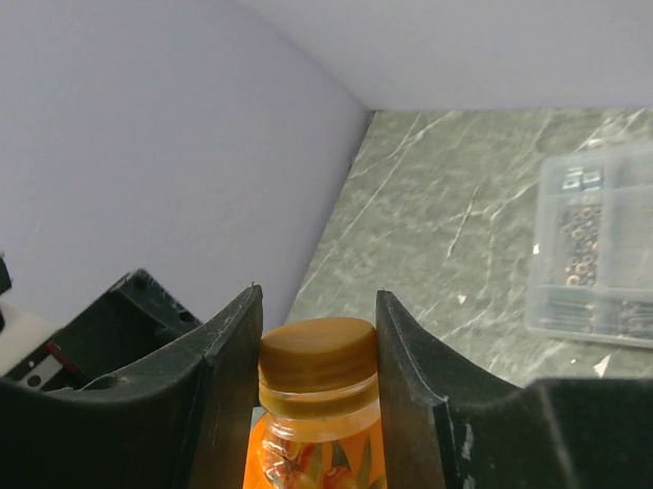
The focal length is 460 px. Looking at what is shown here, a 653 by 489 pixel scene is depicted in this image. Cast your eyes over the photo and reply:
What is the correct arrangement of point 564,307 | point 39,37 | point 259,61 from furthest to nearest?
1. point 259,61
2. point 39,37
3. point 564,307

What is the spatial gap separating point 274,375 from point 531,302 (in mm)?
415

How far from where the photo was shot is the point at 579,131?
1.764 feet

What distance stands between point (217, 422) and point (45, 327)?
8.14 inches

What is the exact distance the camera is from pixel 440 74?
638 mm

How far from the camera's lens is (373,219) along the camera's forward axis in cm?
74.8

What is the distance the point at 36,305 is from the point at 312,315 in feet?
1.32

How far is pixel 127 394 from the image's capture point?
0.201 feet

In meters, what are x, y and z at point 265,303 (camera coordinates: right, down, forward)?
(-0.110, 0.106, 0.828)

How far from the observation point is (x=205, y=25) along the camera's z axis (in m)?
0.67

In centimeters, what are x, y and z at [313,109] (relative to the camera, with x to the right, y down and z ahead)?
(-2.2, -24.0, 80.8)

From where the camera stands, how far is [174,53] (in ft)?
2.15

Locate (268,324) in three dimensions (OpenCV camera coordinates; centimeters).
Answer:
(-10.5, 14.6, 83.9)

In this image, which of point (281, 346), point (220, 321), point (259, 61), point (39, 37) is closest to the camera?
point (220, 321)

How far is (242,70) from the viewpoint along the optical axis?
0.72 metres

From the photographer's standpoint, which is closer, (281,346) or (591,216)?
(281,346)

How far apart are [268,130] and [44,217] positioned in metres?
0.36

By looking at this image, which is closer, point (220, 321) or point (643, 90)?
point (220, 321)

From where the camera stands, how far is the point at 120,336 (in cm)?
25.7

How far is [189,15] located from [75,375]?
22.88 inches

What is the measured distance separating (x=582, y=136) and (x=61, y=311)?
71.5 cm

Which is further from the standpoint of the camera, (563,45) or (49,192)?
(49,192)

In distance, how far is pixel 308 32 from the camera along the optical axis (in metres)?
0.69
